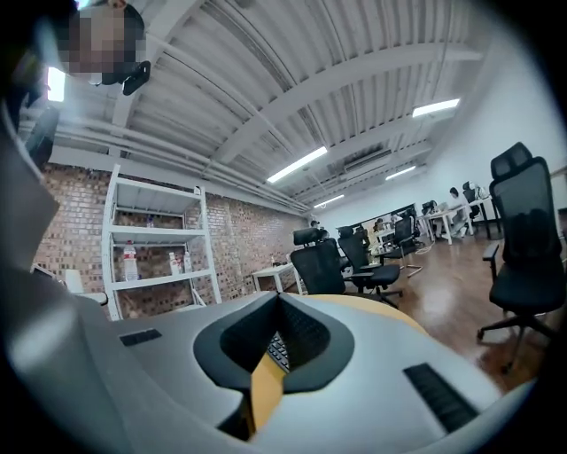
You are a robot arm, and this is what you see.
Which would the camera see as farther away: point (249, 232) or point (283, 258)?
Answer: point (283, 258)
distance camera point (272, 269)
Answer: 8.5 ft
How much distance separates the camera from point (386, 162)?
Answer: 9.7 ft
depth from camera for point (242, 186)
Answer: 8.4 ft
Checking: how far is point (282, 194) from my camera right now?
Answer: 11.5 ft
